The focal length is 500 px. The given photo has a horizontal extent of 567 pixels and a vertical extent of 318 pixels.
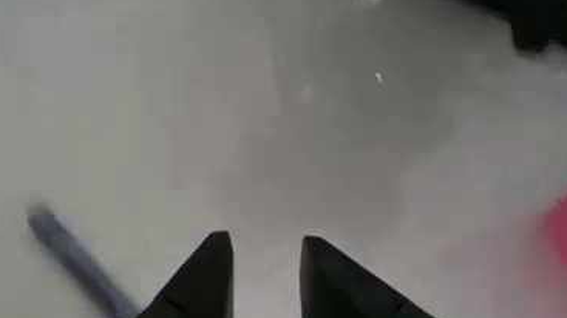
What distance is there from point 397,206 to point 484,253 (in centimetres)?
4.3

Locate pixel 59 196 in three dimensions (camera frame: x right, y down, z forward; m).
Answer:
(-0.083, 0.014, 0.176)

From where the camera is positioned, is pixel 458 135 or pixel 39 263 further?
pixel 458 135

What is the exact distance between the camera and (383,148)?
24.7 cm

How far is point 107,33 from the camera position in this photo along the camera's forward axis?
0.228 meters

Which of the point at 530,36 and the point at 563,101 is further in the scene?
the point at 563,101

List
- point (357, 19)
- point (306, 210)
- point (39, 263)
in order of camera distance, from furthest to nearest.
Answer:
1. point (357, 19)
2. point (306, 210)
3. point (39, 263)

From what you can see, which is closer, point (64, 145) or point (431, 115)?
point (64, 145)

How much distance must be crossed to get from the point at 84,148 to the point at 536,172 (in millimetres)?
223

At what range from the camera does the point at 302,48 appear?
0.266 metres

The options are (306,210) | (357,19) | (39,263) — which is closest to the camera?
(39,263)

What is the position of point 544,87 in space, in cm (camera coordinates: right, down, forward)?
(15.2, -4.2, 31.6)

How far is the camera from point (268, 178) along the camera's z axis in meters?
0.215

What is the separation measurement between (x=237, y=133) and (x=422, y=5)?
0.563 ft

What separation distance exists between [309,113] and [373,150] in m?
0.035

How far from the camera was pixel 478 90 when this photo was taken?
0.970 feet

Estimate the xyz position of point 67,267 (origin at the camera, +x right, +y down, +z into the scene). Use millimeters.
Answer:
(-74, 37, 163)

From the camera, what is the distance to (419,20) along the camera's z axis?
315 mm

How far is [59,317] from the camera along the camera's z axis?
15.3cm

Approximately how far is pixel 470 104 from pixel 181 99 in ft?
0.523

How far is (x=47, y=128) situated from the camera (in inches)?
7.47

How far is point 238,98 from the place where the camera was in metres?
0.234

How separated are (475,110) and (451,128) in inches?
0.97
